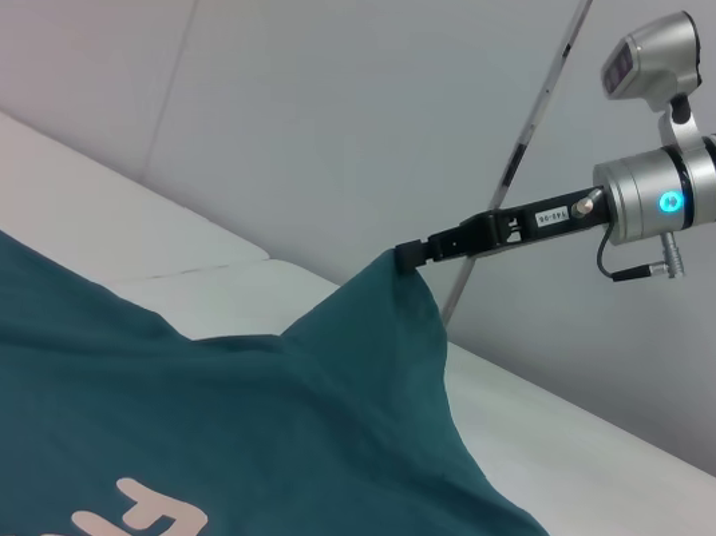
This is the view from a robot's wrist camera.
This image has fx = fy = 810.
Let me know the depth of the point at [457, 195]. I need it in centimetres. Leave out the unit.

79.3

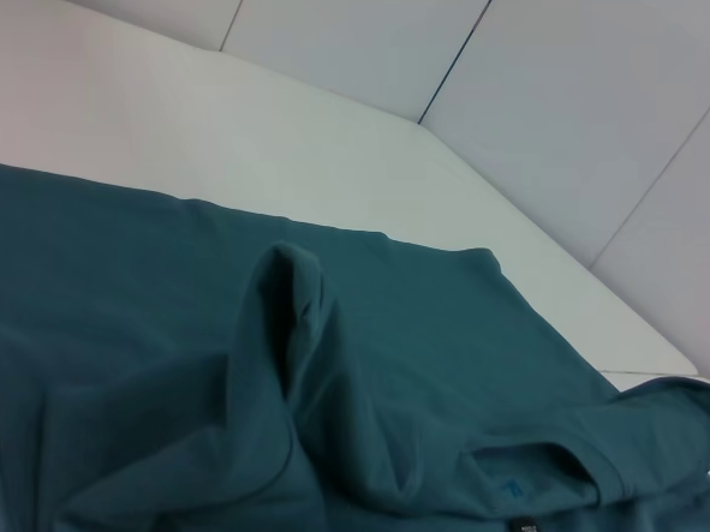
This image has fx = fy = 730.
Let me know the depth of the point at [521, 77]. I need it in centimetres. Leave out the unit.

106.3

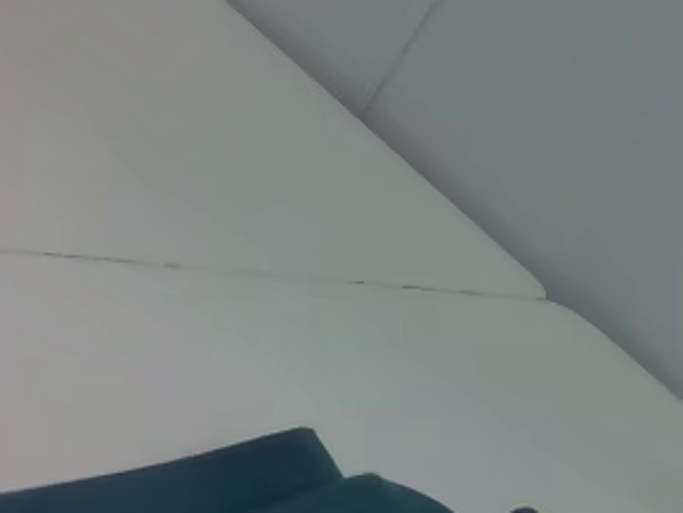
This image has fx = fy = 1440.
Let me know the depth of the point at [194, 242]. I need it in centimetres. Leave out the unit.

59.8

